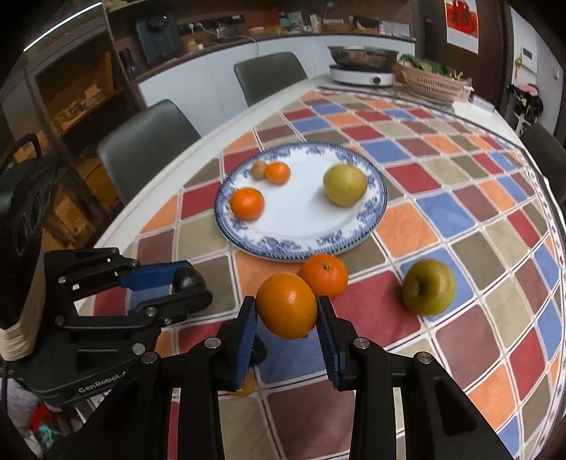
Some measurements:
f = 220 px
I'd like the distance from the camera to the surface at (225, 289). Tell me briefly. The surface at (225, 289) is at a depth of 210 millimetres.
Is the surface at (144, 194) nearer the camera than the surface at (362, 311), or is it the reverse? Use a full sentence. Depth-wise, of the surface at (144, 194) and the surface at (362, 311), the nearer is the surface at (362, 311).
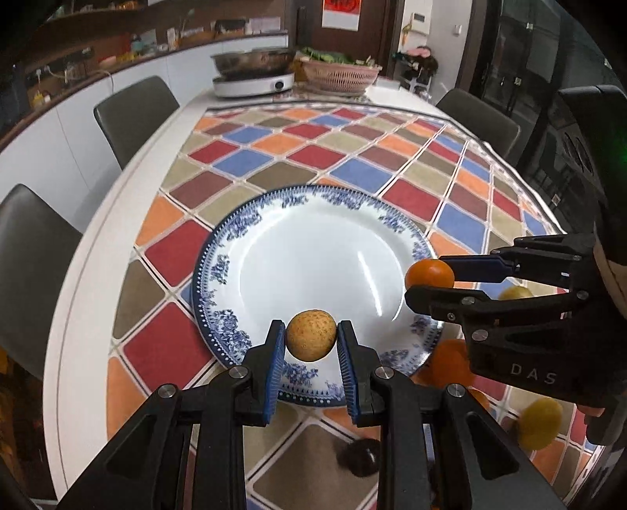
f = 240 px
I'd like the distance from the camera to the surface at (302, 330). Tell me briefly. The surface at (302, 330) is at a depth of 108 millimetres.
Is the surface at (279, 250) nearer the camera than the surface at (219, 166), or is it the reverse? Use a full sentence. Depth-wise, of the surface at (279, 250) and the surface at (219, 166), the nearer is the surface at (279, 250).
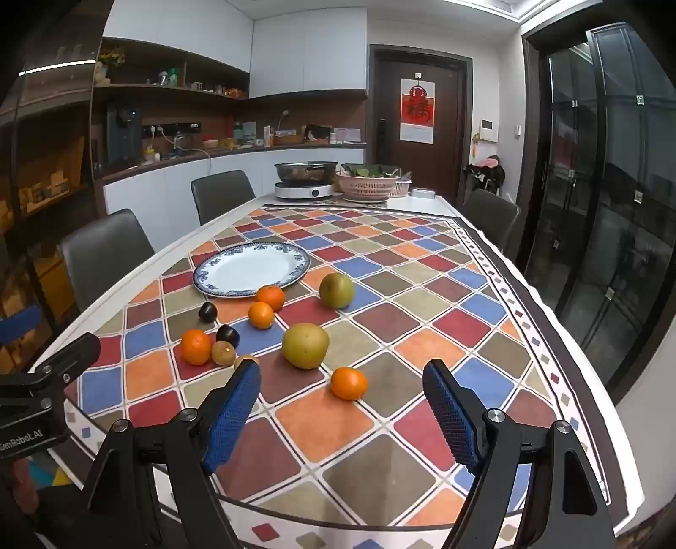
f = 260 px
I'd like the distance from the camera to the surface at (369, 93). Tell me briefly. The surface at (369, 93) is at a depth of 1756 millimetres.
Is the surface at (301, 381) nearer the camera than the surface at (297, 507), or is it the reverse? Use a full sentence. Depth-wise, of the surface at (301, 381) and the surface at (297, 507), the nearer is the surface at (297, 507).
